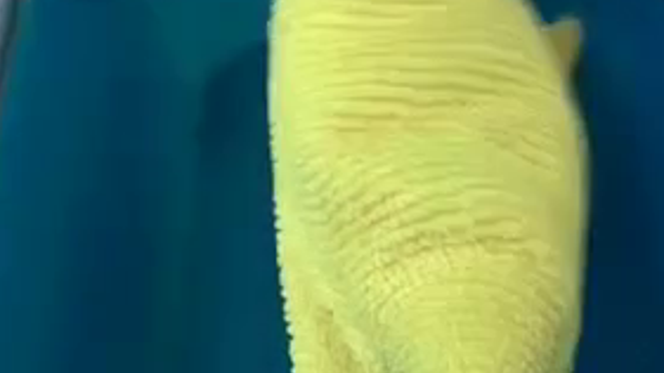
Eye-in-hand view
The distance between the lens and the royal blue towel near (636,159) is 183 mm.
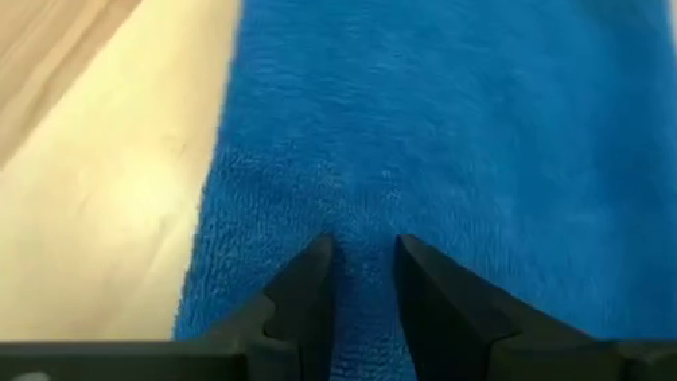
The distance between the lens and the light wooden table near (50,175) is 101 mm.
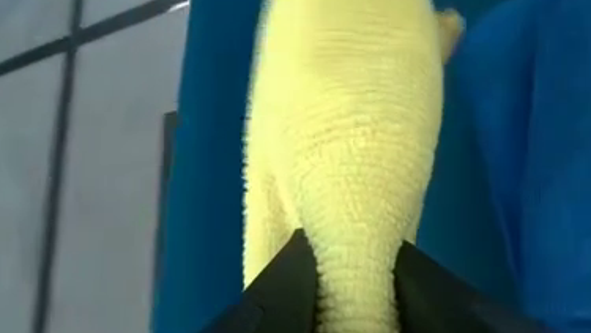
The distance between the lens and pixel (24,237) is 1732 mm.
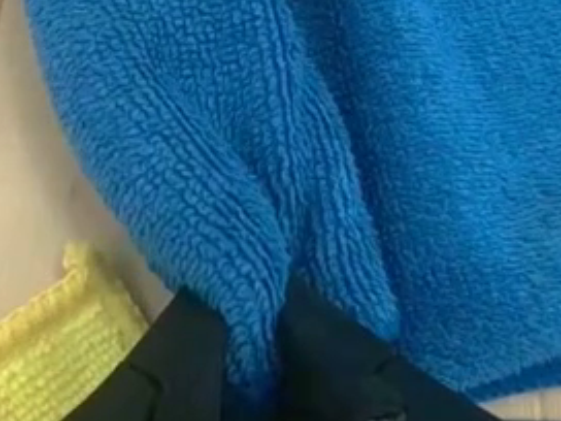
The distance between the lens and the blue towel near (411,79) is 124 mm.
